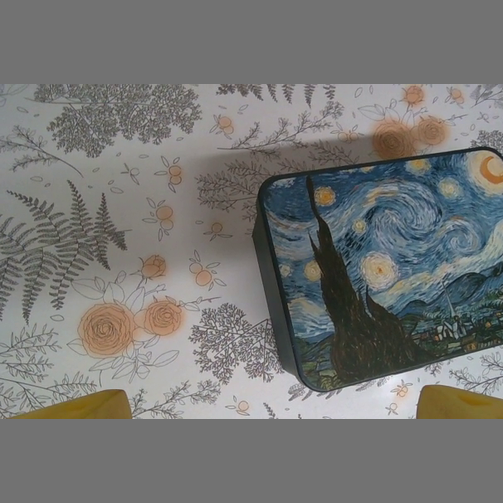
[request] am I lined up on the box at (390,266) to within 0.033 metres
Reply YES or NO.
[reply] NO
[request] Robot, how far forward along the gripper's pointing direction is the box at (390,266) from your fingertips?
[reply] approx. 0.109 metres
